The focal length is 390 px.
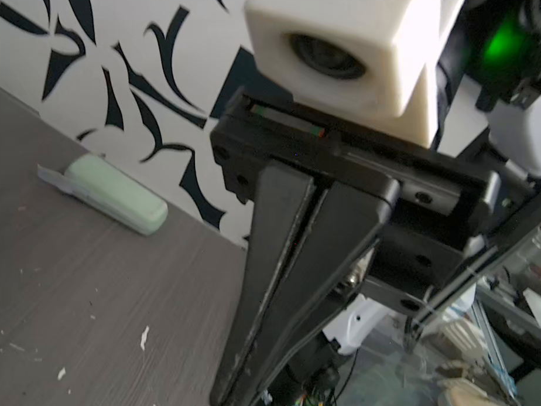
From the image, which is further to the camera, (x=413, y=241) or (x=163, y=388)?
(x=163, y=388)

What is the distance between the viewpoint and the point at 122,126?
0.784m

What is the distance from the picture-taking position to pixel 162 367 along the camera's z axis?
1.615 ft

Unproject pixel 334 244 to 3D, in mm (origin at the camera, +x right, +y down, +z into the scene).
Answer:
(20, 12, 126)

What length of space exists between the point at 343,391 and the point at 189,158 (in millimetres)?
485

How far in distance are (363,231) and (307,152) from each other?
3.3 cm

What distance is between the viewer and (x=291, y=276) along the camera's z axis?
125 mm

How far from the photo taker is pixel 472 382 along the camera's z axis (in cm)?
76.9

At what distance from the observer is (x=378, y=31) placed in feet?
0.230

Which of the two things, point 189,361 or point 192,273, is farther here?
point 192,273

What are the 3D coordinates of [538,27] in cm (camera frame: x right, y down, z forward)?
(12.0, -7.4, 19.3)

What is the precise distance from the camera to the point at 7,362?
0.399 m

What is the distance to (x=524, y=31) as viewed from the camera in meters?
0.199

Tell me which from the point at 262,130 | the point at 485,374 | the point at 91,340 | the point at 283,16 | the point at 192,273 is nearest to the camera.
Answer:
the point at 283,16

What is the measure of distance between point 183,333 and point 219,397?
0.457 metres

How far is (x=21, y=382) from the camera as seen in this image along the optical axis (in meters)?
0.392

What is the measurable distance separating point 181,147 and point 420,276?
0.672 meters

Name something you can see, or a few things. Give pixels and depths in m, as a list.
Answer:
- pale-green oblong case [117,197]: 0.625 m
